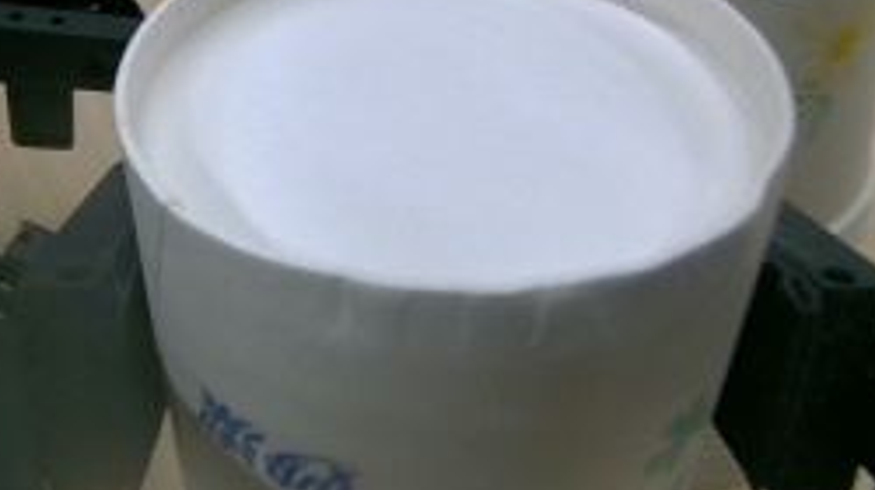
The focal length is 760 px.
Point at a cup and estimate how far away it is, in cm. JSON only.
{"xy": [456, 113], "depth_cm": 7.3}
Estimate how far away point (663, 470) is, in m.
0.07
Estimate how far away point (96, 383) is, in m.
0.07
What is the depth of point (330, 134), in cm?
7.1
